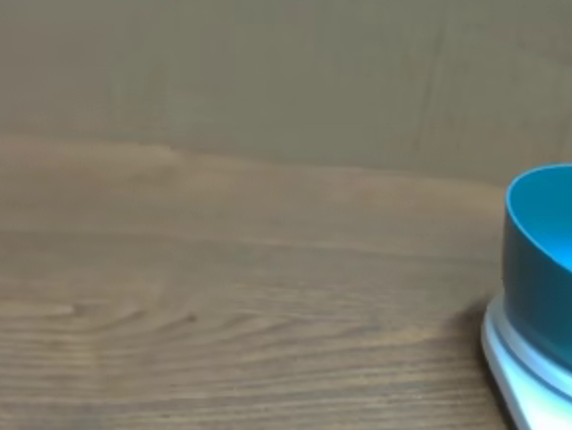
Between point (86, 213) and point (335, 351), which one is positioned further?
point (86, 213)

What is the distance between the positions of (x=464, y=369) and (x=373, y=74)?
12.19 inches

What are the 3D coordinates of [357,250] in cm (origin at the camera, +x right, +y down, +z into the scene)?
(5.5, 2.7, 48.4)

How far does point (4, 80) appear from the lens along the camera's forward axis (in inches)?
23.49

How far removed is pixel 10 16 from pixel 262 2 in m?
0.208

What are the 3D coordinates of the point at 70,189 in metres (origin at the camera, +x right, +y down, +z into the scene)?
(-0.166, -0.019, 0.527)

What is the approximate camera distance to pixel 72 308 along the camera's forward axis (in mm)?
393

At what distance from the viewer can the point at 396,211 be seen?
0.549 metres

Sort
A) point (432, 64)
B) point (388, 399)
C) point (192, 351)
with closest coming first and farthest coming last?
point (388, 399), point (192, 351), point (432, 64)

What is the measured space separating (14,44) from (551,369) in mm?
503

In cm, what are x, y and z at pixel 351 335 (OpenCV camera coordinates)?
(4.1, 7.5, 39.1)

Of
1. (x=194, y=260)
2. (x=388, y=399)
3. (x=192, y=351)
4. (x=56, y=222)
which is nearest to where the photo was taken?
(x=388, y=399)

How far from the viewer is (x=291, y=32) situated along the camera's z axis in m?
0.573

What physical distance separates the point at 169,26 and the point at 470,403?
0.402 metres

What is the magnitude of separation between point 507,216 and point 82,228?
0.972 ft

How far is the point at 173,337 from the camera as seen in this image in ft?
1.234

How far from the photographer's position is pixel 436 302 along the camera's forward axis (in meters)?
0.431

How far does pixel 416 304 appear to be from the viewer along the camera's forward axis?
1.406ft

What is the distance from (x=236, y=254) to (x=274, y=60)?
0.206 metres

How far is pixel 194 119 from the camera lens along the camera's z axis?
61.1cm

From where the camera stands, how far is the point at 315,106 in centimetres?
60.2

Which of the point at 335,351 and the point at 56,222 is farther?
the point at 56,222

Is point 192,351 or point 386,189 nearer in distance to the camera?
point 192,351
